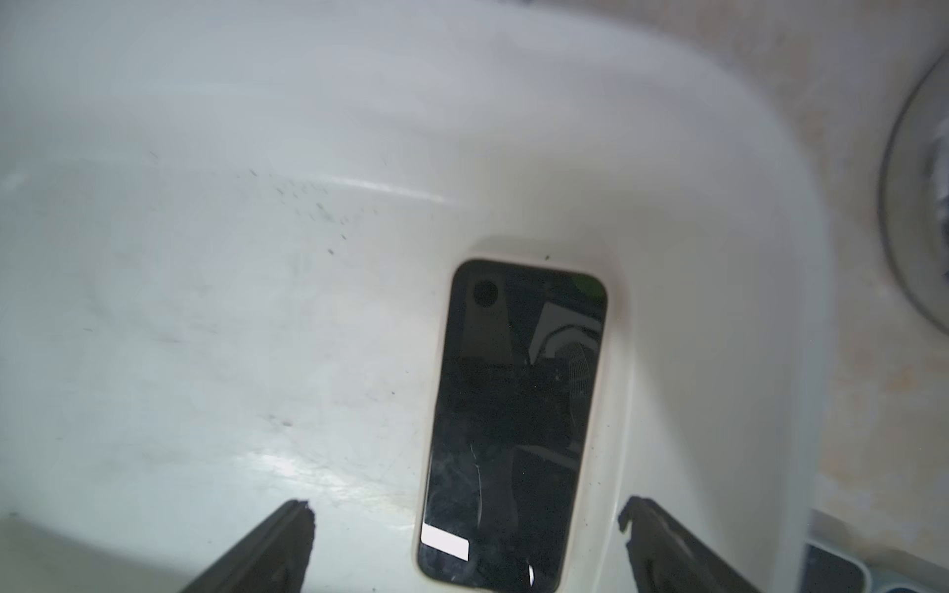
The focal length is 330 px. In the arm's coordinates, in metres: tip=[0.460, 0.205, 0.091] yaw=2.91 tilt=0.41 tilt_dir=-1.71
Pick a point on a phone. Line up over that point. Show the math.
Phone: pixel (513, 426)
Where the gripper would land: (476, 413)
Error right in the picture ~ 0.019 m
Error up in the picture ~ -0.006 m
Picture right, in the arm's axes = (cos(yaw), sin(yaw)) = (cos(2.91), sin(2.91)) = (-0.973, 0.230)
Picture up, in the arm's axes = (-sin(yaw), cos(yaw)) = (-0.230, -0.973)
Move = error right * picture right + error up * picture up = 0.019 * (-0.973, 0.230) + (-0.006) * (-0.230, -0.973) = (-0.017, 0.010) m
Goal = tip + move = (0.460, 0.205) + (-0.017, 0.010) = (0.443, 0.215) m
Length of the move = sqrt((-0.017)**2 + 0.010**2) = 0.01972 m
Lined up to begin with (within 0.02 m)? 0.01972 < 0.02, so yes
